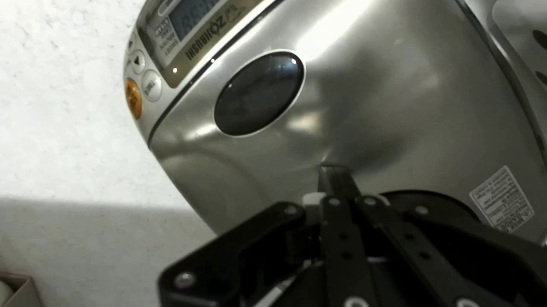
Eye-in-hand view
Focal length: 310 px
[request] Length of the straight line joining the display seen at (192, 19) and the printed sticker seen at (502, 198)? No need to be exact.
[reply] ~206 mm
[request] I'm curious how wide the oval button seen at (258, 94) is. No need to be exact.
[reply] ~32 mm
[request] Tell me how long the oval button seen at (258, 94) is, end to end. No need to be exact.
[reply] ~58 mm
